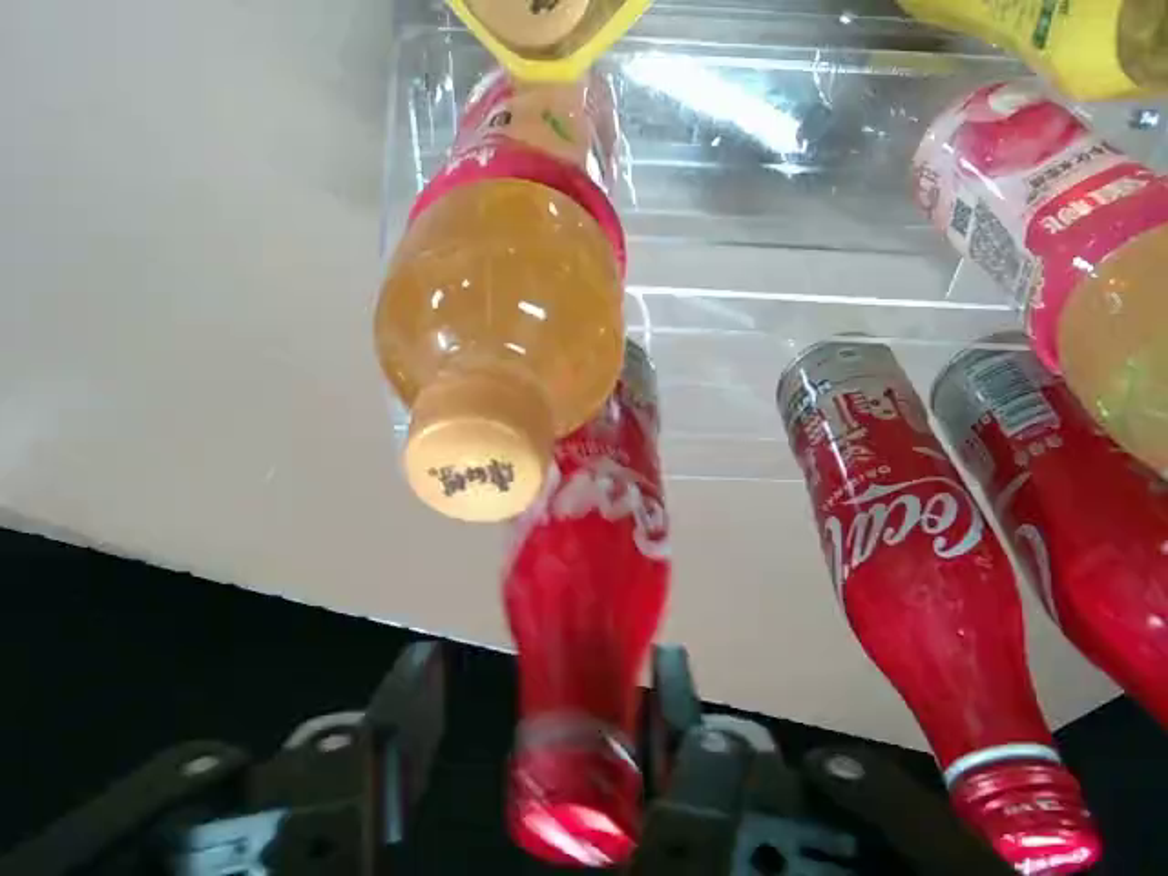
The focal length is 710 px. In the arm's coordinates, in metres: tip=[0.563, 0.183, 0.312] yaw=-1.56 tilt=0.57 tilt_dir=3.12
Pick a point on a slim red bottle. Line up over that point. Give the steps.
Slim red bottle: at (586, 584)
Spot straight below the gripper: (549, 677)
Offset right in the image ≈ 0.008 m
Offset up in the image ≈ 0.014 m
Image right, in the arm's axes = (cos(yaw), sin(yaw)) = (cos(-1.56), sin(-1.56)) = (0.011, -1.000)
Image up, in the arm's axes = (-sin(yaw), cos(yaw)) = (1.000, 0.011)
Move = offset right × image right + offset up × image up = 0.008 × (0.011, -1.000) + 0.014 × (1.000, 0.011) = (0.014, -0.008) m
Target = tip + move = (0.563, 0.183) + (0.014, -0.008) = (0.577, 0.175) m
Distance to move = √(0.014² + (-0.008)²) = 0.016 m
Lined up before the move (within 0.02 m)? 0.016 < 0.02, so yes
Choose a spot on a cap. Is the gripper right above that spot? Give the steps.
Cap: at (480, 437)
Spot straight below the gripper: (549, 677)
Offset right in the image ≈ -0.012 m
Offset up in the image ≈ 0.052 m
Image right, in the arm's axes = (cos(yaw), sin(yaw)) = (cos(-1.56), sin(-1.56)) = (0.011, -1.000)
Image up, in the arm's axes = (-sin(yaw), cos(yaw)) = (1.000, 0.011)
Move = offset right × image right + offset up × image up = -0.012 × (0.011, -1.000) + 0.052 × (1.000, 0.011) = (0.052, 0.013) m
Target = tip + move = (0.563, 0.183) + (0.052, 0.013) = (0.615, 0.196) m
Distance to move = √(0.052² + 0.013²) = 0.054 m
Lined up (within 0.02 m)? 0.054 ≥ 0.02, so no
